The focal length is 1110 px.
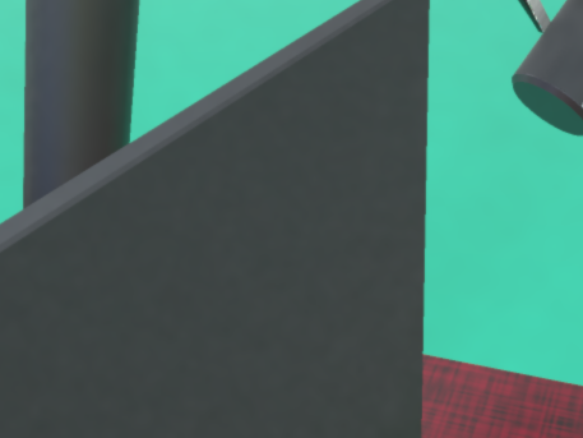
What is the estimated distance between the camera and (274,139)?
0.31 meters

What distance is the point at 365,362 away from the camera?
0.40m

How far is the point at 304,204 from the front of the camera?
0.33m

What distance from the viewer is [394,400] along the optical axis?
428 mm

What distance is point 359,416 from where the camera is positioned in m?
0.41

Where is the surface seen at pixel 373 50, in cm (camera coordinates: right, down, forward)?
(2.5, -5.1, 33.4)

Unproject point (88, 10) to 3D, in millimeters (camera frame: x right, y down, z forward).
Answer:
(-119, -122, 662)

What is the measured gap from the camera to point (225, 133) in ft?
0.94

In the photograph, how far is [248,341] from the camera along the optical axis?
328 mm

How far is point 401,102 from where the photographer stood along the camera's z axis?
0.36m

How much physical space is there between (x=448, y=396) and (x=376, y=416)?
43.3cm

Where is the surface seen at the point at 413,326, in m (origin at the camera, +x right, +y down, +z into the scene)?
(0.047, 0.041, 0.421)

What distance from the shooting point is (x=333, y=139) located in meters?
0.33
